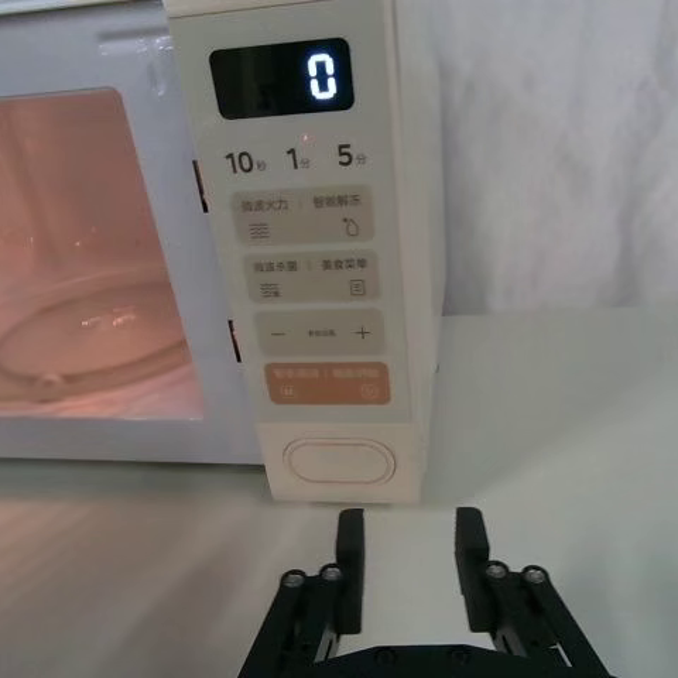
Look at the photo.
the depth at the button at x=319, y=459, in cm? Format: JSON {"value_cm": 28.1}
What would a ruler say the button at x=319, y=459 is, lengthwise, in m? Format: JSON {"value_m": 0.056}
